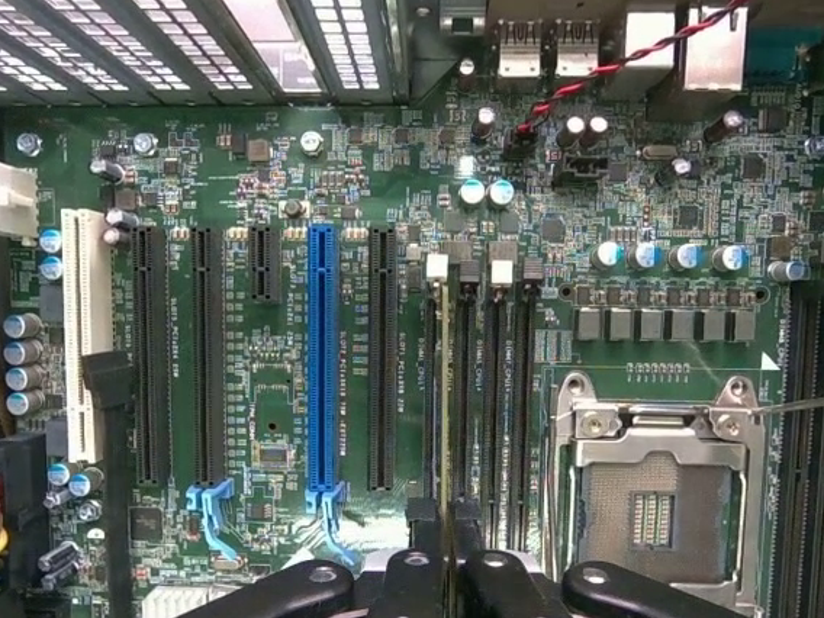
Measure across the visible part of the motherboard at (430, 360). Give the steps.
Physical size ≈ 26.5 cm
Edge pixels: (39, 381), (788, 341)
Size in the image = √((788 − 39)² + (381 − 341)²) = 750 px
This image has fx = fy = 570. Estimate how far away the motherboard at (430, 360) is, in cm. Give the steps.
Depth = focal length × physical size ÷ size in the image = 570 × 26.5 ÷ 750 = 20.1 cm
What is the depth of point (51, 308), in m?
0.20
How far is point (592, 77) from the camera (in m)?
0.16
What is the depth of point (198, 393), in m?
0.20
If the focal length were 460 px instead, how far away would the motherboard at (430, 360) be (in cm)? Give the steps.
Depth = focal length × physical size ÷ size in the image = 460 × 26.5 ÷ 750 = 16.3 cm
